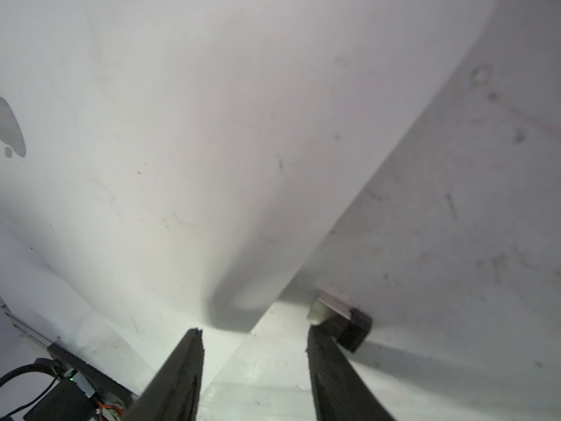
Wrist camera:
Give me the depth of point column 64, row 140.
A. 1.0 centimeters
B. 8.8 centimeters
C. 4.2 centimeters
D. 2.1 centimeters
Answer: B.
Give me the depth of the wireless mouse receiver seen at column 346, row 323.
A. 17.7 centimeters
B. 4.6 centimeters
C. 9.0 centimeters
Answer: C.
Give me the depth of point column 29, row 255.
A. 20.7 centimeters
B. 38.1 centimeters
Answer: A.
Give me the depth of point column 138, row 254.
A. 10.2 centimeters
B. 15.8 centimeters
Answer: A.
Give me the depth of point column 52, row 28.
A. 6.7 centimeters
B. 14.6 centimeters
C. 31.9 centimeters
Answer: A.
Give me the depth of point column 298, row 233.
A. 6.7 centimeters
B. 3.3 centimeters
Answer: A.
